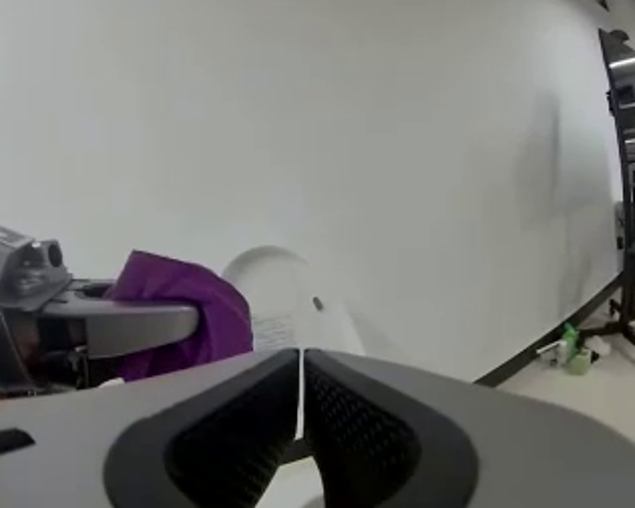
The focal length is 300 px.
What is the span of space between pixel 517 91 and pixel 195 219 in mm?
1993

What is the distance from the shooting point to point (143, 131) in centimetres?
92.4

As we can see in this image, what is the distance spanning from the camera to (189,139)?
0.991 m

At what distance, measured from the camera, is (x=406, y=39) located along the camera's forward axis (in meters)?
1.232

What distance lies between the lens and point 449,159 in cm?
141.4

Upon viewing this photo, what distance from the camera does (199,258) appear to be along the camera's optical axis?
1.079 metres

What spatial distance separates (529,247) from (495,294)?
1.336 feet

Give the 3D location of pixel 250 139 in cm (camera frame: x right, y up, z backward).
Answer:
(-25.5, 42.7, -106.9)

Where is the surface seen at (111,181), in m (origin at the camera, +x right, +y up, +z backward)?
(-0.725, 0.230, -0.915)

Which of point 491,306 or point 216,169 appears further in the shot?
point 491,306

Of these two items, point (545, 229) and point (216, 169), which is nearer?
point (216, 169)

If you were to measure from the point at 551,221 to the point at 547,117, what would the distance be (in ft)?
2.368

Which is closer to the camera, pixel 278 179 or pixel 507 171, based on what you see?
pixel 278 179

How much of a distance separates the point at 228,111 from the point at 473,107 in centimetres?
129.2

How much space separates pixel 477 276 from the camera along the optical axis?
1.597 m

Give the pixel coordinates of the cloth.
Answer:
(175, 290)

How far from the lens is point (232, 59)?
3.232ft

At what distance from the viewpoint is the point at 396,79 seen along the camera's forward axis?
1246 mm
